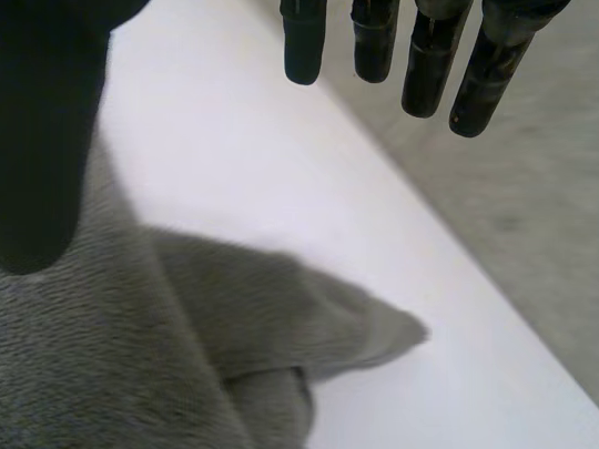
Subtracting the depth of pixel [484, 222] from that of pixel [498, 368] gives -3.9 inches.
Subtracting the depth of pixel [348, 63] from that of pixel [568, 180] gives -6.0 inches.
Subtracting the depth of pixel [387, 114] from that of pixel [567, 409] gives -5.5 inches.
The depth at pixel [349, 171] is 23.0 inches.
